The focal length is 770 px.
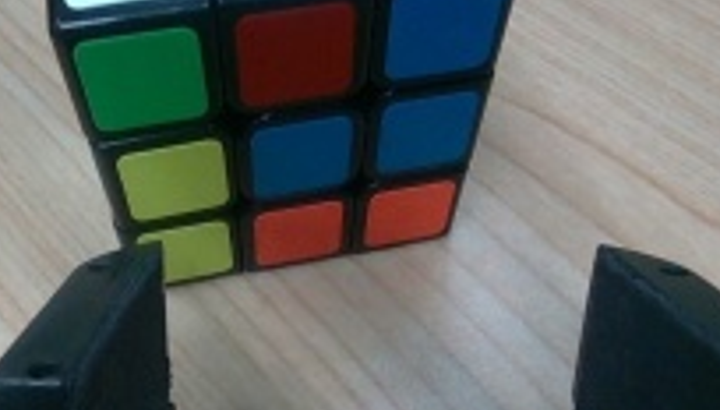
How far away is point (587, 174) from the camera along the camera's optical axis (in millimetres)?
148

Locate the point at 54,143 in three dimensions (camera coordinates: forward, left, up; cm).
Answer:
(14.6, 6.0, 1.2)

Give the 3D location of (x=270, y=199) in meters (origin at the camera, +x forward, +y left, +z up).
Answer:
(0.115, 0.014, 0.001)

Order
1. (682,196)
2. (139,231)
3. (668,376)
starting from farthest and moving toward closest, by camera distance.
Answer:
(682,196) → (139,231) → (668,376)

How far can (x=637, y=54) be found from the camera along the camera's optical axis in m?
0.169

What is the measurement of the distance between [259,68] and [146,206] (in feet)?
0.077

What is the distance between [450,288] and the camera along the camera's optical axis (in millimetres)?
131

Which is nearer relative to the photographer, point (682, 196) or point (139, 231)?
point (139, 231)

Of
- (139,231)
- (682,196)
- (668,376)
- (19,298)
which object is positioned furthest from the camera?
(682,196)

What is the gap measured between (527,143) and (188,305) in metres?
0.072

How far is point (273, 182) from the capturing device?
0.112 metres

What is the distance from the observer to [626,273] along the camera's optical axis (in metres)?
0.085

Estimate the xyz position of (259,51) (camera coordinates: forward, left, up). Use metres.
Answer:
(0.093, 0.012, 0.018)

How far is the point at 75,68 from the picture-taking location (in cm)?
8.7

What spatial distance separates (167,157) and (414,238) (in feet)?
0.167

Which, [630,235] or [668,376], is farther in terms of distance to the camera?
[630,235]

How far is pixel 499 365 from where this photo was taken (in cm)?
12.2

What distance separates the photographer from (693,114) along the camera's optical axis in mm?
159

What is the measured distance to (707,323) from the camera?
0.074 meters

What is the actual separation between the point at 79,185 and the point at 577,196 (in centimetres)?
9.2

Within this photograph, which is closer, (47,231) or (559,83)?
(47,231)

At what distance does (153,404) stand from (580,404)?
54mm
